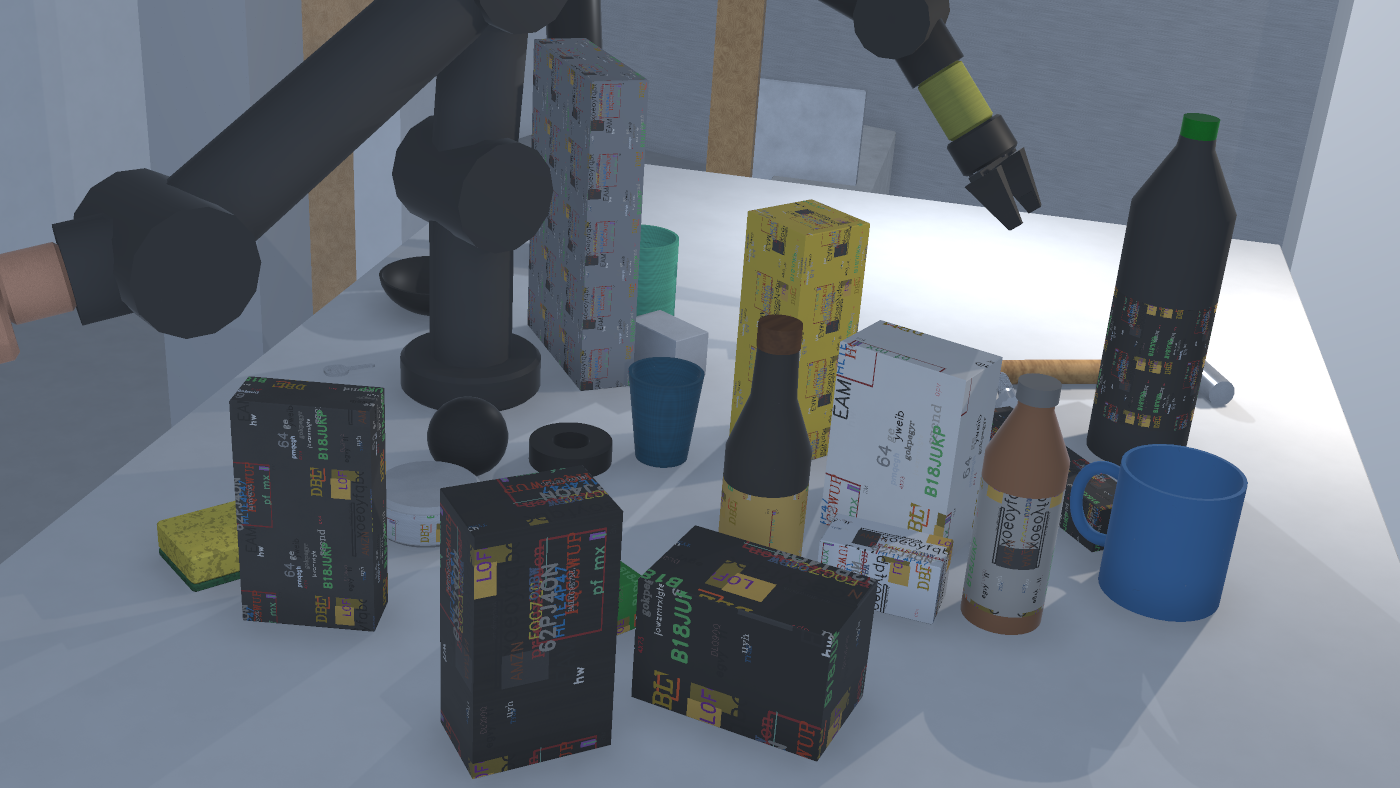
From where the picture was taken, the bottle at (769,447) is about 105 cm away.
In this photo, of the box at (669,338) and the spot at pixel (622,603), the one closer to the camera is the spot at pixel (622,603).
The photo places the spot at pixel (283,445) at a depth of 103 cm.
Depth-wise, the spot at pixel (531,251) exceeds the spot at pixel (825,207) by 23 cm.
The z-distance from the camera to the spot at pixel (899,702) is 106 cm.
